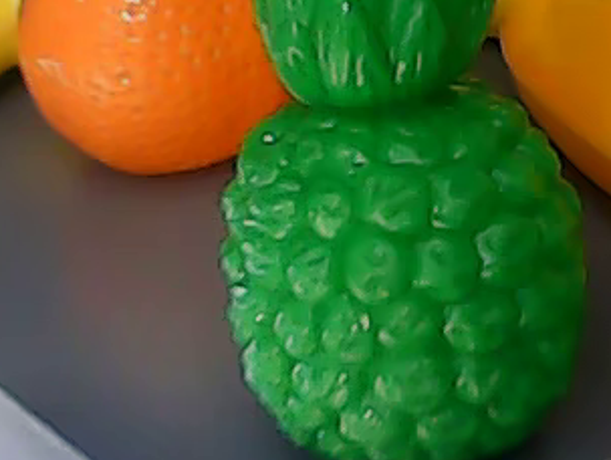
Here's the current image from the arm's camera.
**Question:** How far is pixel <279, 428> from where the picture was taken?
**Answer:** 16.8 cm from the camera.

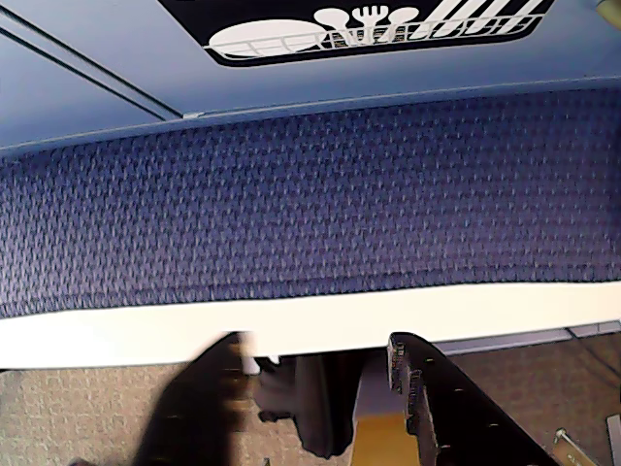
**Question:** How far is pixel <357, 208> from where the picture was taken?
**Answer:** 27.4 cm from the camera.

